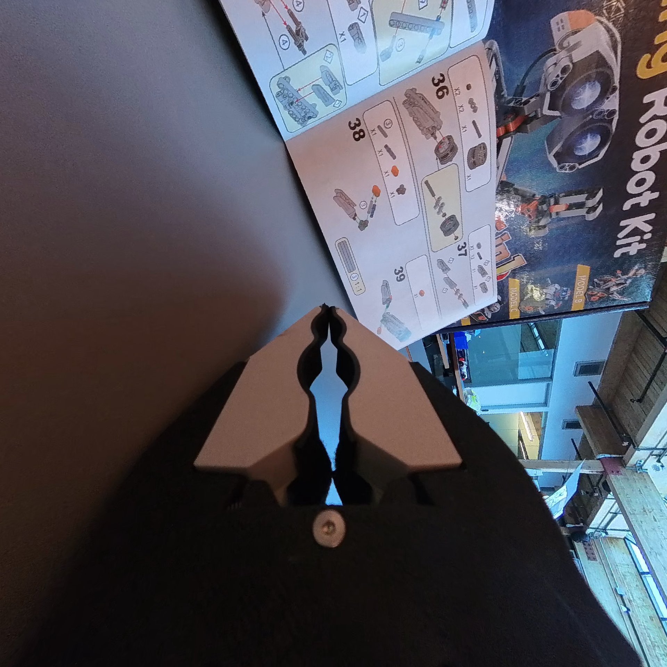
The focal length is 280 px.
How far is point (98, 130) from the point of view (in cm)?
7.4

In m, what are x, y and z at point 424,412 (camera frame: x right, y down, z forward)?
(0.025, 0.022, 0.077)

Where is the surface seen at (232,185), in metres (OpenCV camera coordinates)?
(-0.044, -0.064, 0.121)

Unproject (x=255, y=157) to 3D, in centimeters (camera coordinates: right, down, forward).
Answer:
(-3.9, -8.8, 14.1)

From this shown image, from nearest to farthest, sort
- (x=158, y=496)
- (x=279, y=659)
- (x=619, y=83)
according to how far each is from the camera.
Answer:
(x=279, y=659)
(x=158, y=496)
(x=619, y=83)

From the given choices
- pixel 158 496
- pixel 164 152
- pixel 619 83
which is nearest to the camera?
pixel 158 496

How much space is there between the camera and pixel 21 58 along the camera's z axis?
6.2 centimetres

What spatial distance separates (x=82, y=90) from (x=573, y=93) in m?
0.236

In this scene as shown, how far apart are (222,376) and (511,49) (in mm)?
231

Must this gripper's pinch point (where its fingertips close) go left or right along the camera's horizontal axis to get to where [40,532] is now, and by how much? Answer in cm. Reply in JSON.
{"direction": "left", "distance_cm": 5.4}

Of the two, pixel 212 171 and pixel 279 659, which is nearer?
pixel 279 659

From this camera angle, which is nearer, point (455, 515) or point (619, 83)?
point (455, 515)

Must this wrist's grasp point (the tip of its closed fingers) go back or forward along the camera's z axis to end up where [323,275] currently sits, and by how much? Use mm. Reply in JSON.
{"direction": "forward", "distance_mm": 40}

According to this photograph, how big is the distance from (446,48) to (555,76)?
6.7cm

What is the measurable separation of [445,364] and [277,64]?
2.348m

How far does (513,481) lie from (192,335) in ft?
0.313

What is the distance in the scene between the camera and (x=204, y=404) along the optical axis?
80 millimetres

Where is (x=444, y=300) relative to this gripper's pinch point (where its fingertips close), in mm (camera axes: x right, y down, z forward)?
(98, -15, 89)

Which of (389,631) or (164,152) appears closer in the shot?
(389,631)

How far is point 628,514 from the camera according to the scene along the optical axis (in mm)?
4634

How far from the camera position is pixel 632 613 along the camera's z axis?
4752 millimetres

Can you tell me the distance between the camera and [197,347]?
0.300 ft

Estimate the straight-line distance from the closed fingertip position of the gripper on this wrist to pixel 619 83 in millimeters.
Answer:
205

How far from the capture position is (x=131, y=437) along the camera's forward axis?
70 mm

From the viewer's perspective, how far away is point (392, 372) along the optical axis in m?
0.091

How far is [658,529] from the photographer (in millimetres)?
4409

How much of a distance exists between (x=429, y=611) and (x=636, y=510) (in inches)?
292.07
